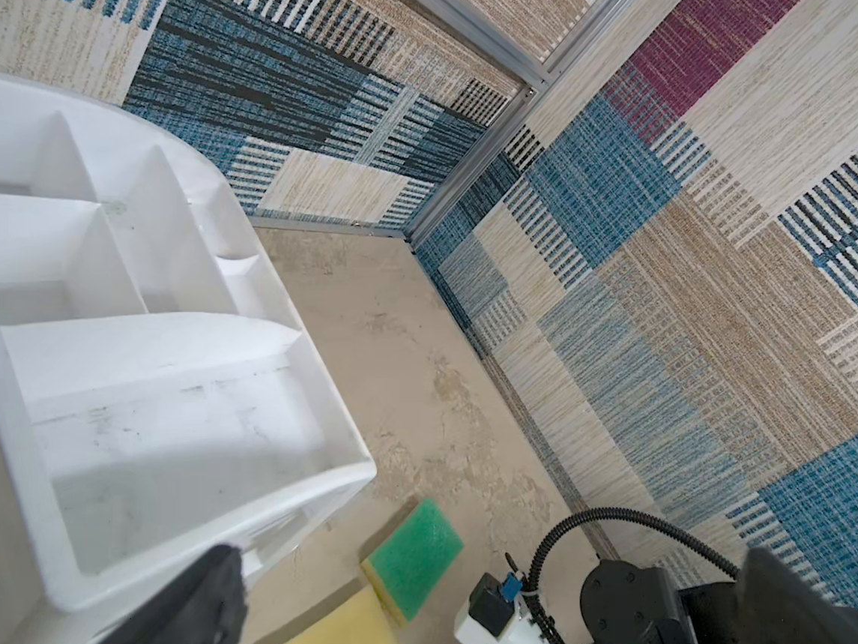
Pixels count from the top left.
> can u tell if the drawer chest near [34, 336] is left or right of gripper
left
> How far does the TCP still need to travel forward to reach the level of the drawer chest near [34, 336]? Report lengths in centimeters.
9.0
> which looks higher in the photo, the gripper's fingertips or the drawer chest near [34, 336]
the drawer chest near [34, 336]
